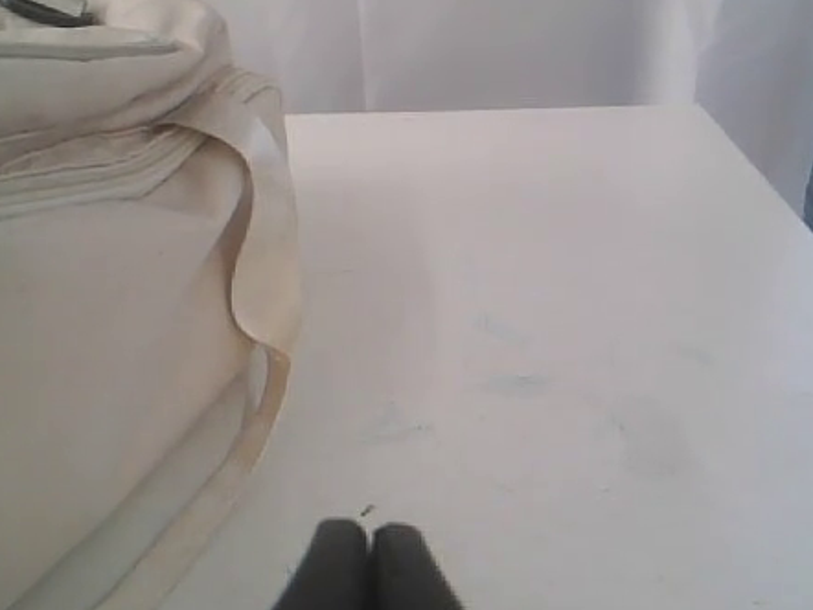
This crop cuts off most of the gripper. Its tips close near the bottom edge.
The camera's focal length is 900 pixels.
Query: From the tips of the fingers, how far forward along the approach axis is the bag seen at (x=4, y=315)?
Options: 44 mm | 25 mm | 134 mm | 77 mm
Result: 134 mm
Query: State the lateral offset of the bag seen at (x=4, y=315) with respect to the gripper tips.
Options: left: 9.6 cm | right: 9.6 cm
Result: left: 9.6 cm
